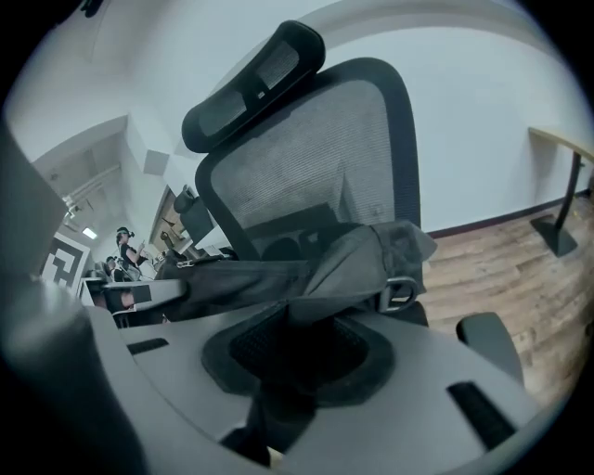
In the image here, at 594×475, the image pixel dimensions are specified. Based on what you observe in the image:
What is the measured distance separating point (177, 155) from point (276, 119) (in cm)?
125.0

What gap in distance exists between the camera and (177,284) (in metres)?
0.139

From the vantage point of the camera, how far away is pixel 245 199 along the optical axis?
344 mm

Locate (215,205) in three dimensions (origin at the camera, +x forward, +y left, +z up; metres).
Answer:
(0.363, 0.236, 0.086)

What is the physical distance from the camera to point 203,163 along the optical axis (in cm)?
31.3

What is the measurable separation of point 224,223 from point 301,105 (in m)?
0.349

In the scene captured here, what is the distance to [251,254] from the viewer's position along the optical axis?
401 millimetres

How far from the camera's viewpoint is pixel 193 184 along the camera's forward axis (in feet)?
3.209

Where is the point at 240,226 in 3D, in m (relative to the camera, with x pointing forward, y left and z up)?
(0.379, 0.163, 0.025)

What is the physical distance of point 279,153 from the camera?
0.885 feet

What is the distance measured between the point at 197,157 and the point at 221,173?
3.360 feet

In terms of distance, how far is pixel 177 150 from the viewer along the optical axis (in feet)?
2.743

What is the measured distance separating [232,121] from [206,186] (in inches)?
7.49

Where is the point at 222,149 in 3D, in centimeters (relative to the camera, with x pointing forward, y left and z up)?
(28.6, 18.6, 21.0)

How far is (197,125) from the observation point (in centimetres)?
24.5

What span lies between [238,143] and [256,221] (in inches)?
7.81

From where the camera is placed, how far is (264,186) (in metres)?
0.316
